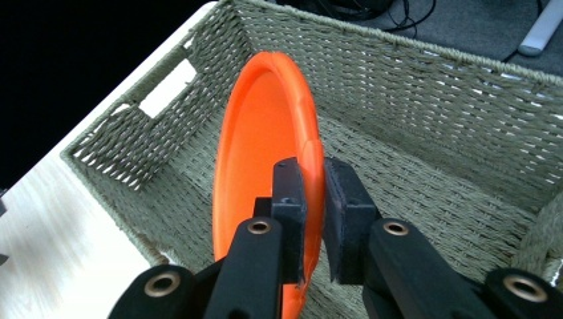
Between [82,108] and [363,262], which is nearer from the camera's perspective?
[363,262]

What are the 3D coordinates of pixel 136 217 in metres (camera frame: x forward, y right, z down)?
(0.274, -0.138, 0.055)

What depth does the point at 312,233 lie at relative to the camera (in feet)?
0.290

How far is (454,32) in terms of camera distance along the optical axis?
134.4cm

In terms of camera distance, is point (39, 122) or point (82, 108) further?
point (82, 108)

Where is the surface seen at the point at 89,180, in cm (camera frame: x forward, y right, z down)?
(26.8, -17.9, 1.9)

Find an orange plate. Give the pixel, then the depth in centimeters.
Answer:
(266, 145), 20.1 centimeters

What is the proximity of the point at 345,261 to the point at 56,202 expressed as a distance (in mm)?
505

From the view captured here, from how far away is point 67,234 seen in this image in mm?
396

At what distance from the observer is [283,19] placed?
0.311 metres

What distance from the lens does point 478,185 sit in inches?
10.87

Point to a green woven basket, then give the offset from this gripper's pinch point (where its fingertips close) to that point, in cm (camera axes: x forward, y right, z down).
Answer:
[424,100], offset (15.9, 12.6, -6.2)

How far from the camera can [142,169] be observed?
37.0cm

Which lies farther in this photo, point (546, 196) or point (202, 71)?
point (202, 71)

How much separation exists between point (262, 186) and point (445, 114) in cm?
18.9

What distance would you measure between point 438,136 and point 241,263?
11.79 inches

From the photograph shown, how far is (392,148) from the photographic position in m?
0.318

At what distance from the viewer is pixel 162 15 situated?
0.775 m

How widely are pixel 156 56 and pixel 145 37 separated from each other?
29.6 cm
